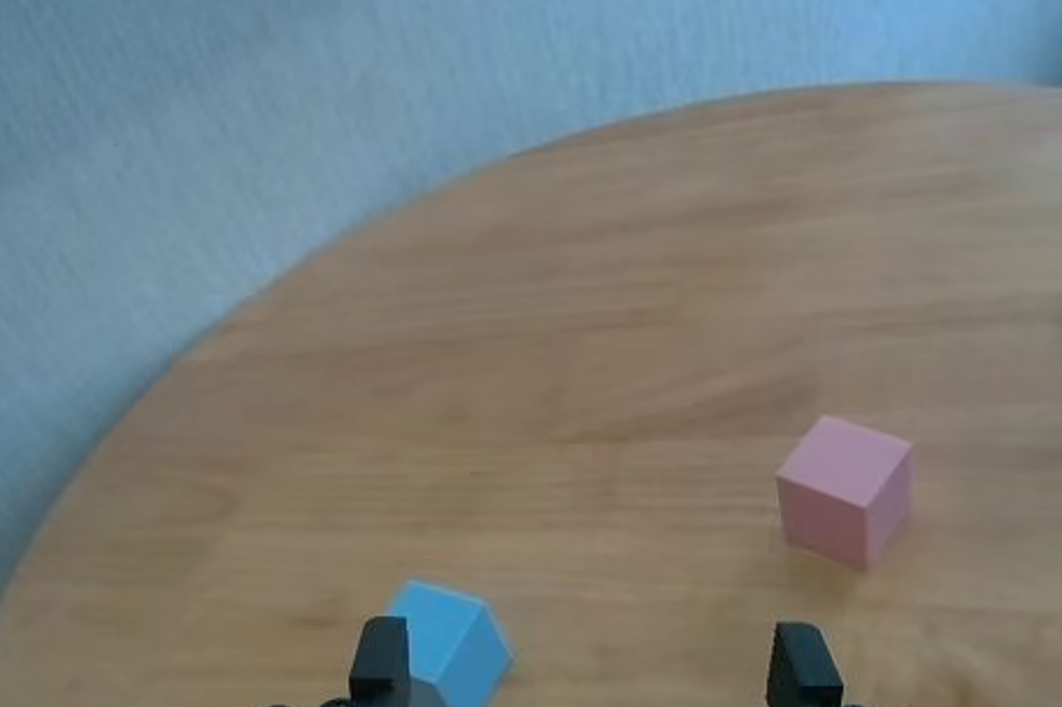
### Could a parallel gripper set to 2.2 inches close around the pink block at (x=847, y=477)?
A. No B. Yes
B. Yes

